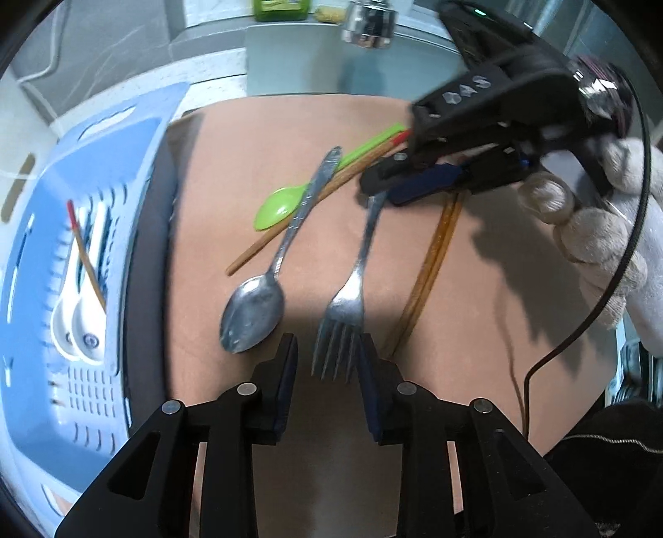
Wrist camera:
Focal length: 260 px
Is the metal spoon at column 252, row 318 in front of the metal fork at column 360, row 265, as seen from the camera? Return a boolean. True
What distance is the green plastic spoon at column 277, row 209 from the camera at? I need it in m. 0.17 meters.
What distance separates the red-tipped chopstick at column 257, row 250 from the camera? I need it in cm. 17 centimeters.
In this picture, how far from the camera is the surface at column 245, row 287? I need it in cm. 15 centimeters.
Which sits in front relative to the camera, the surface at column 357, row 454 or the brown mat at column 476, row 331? The surface at column 357, row 454.
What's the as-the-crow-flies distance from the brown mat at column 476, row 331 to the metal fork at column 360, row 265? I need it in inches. 4 inches.
